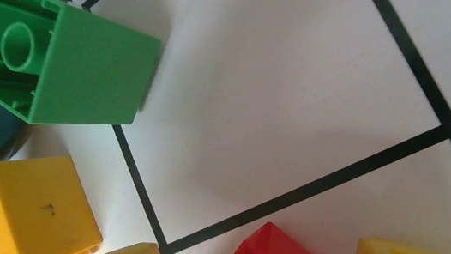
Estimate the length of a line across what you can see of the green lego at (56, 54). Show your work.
Real size: about 3.1 cm
Opposite edges: (29, 122), (76, 8)
Size in pixels = sqrt((76 - 29)^2 + (122 - 8)^2) = 123 px
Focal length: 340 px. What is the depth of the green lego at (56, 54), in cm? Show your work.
Distance from the camera = focal length * real size / size in pixels = 340 * 3.1 / 123 = 8.6 cm
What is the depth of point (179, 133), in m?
0.118
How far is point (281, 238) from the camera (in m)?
0.101
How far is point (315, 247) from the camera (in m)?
0.101
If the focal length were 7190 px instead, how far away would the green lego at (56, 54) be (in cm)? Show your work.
Distance from the camera = focal length * real size / size in pixels = 7190 * 3.1 / 123 = 181.2 cm
